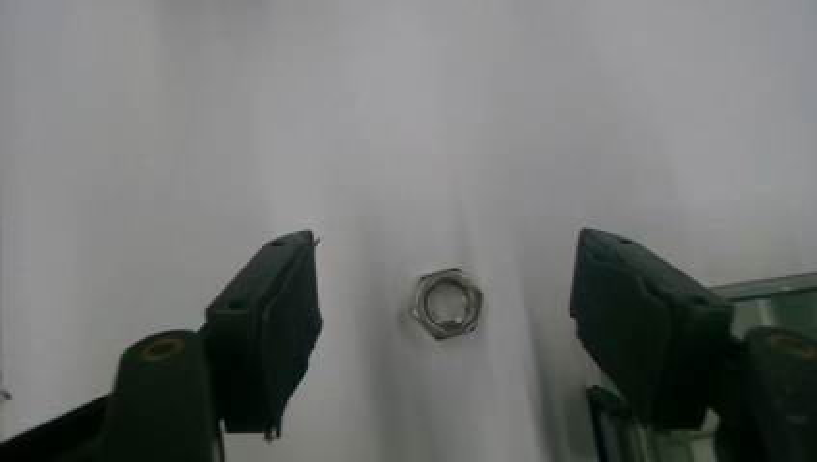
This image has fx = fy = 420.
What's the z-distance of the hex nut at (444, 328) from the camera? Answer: Around 12.9 centimeters.
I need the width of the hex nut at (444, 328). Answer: About 2.1 centimeters.
